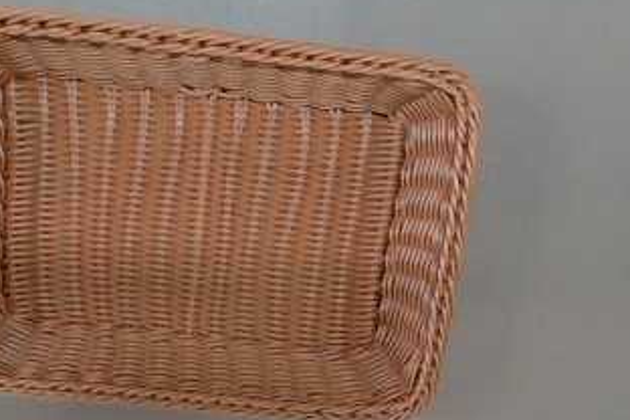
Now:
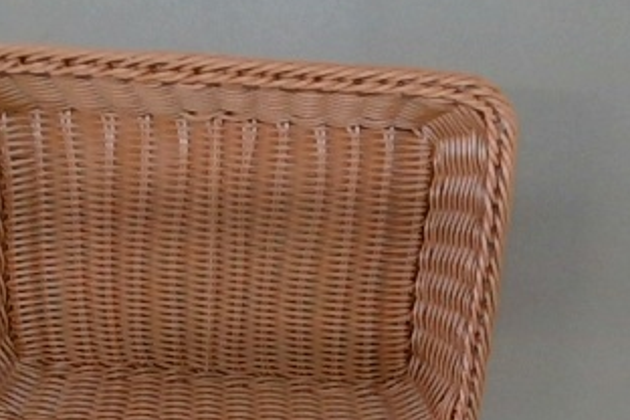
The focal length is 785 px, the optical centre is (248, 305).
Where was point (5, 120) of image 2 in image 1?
[13, 86]
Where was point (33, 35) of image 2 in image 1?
[49, 5]
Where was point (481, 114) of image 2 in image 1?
[452, 97]
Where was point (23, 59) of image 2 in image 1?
[42, 24]
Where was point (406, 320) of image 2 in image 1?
[376, 290]
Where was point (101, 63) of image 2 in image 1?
[115, 32]
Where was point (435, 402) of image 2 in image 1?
[400, 365]
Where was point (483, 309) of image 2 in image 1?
[448, 275]
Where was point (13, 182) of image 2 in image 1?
[17, 145]
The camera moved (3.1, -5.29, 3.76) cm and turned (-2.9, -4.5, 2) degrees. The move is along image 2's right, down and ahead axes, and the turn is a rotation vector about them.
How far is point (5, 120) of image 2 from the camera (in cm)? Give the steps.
In image 1: (13, 86)
Lens distortion: small
Without the rotation = (13, 86) rotated by (2.9, 4.5, -2) degrees = (68, 55)
Parallax in y = 55 - 120 = -65 px
Pixels from centre = 55 - 305 = -250 px
Depth = (focal length * move down - pixels from centre * move ahead) / parallax = (785 * (-5.29) - (-250) * 3.76) / (-65) = (-4152.65 - (-940)) / (-65) = -3212.65 / (-65) = 49.4 cm
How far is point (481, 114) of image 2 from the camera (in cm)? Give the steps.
In image 1: (452, 97)
Lens distortion: small
Without the rotation = (452, 97) rotated by (2.9, 4.5, -2) degrees = (515, 40)
Parallax in y = 40 - 114 = -74 px
Pixels from centre = 40 - 305 = -265 px
Depth = (focal length * move down - pixels from centre * move ahead) / parallax = (785 * (-5.29) - (-265) * 3.76) / (-74) = (-4152.65 - (-996.4)) / (-74) = -3156.25 / (-74) = 42.7 cm
